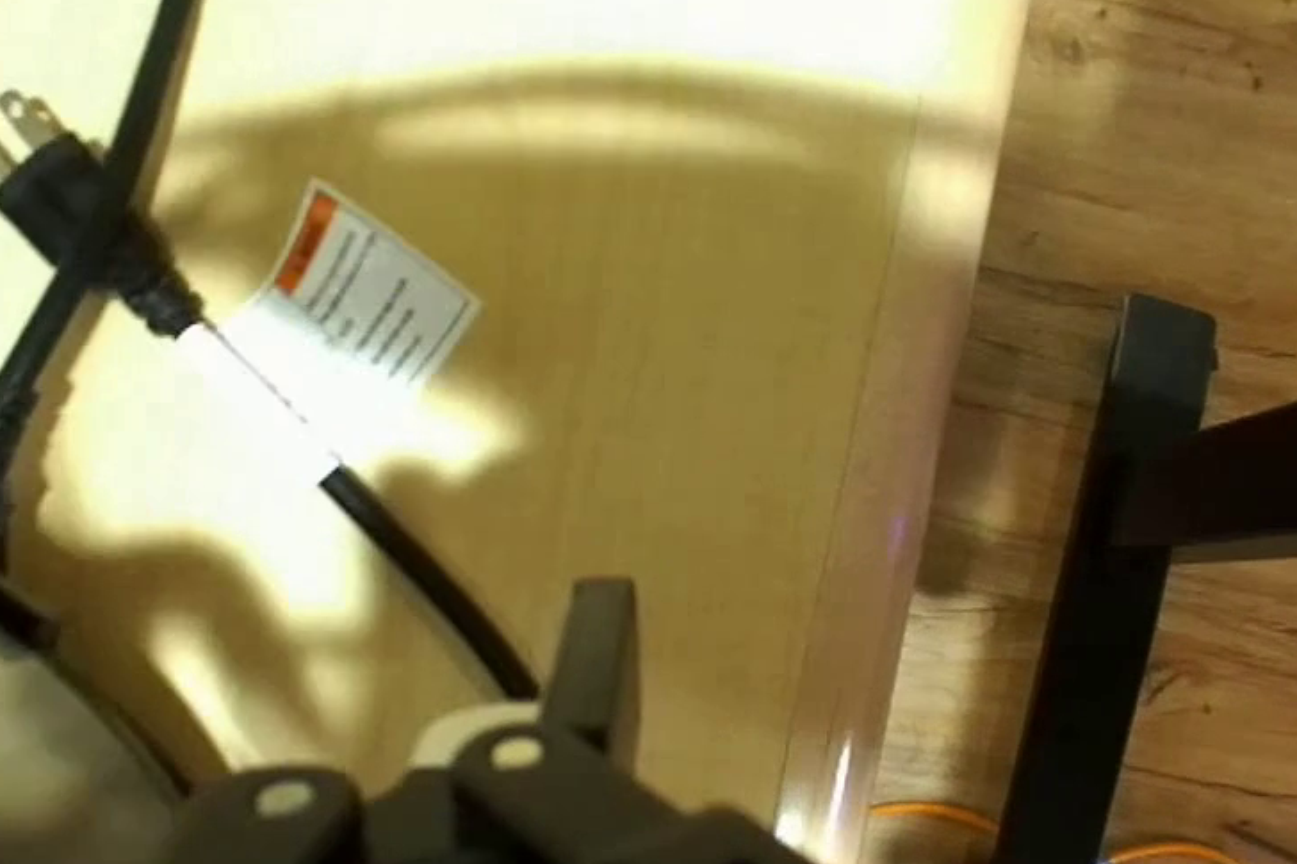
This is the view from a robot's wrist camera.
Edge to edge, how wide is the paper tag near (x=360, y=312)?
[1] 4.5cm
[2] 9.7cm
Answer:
1
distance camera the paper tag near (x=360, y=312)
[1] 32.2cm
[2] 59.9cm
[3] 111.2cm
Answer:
1
